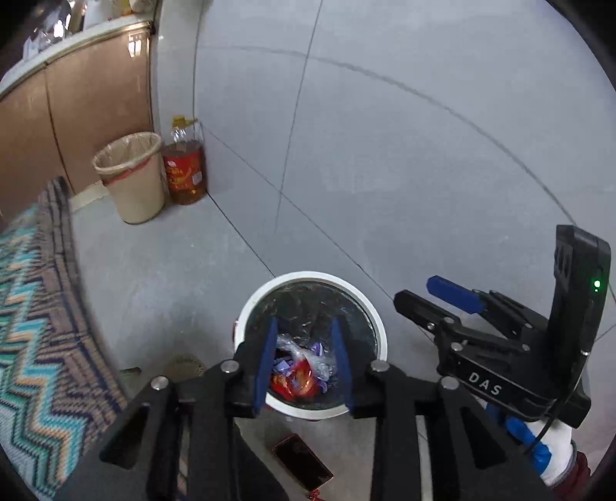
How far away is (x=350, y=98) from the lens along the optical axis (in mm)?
271

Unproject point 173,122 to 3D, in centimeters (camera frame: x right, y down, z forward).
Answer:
(-45.0, -46.6, 61.9)

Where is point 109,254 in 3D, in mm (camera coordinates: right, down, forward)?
(-702, -18, 637)

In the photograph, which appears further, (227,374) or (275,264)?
(275,264)

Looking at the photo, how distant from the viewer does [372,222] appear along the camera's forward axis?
0.35 m

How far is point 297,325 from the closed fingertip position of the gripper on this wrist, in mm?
369

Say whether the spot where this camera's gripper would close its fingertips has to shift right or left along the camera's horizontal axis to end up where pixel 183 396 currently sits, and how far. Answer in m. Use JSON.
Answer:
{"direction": "left", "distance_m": 0.043}

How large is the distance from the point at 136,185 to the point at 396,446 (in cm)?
86.6

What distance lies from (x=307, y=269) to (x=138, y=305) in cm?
51.6

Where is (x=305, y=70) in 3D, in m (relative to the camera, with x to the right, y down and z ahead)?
(0.002, -0.306, 0.295)

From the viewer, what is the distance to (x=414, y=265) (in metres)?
0.33

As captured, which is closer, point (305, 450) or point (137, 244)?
point (305, 450)

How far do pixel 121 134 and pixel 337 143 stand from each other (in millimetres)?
949

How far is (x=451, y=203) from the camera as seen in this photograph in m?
0.24

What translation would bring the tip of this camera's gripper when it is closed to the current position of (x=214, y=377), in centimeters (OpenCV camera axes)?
(-3.2, 0.8, -5.8)

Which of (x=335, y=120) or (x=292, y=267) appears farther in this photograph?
(x=292, y=267)

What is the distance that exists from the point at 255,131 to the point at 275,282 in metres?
0.35

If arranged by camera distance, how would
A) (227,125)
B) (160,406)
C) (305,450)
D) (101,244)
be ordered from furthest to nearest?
(101,244)
(227,125)
(305,450)
(160,406)

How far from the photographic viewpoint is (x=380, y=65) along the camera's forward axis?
211 mm

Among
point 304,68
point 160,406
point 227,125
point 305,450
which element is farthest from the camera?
point 227,125

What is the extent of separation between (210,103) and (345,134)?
1.761ft

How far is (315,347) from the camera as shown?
1.610 ft

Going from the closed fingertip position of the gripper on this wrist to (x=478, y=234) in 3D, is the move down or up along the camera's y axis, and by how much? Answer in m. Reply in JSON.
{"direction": "up", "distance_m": 0.064}

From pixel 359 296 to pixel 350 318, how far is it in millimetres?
56

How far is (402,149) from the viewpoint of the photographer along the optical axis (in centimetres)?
25.7

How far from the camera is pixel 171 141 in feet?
2.22

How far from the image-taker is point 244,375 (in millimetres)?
78
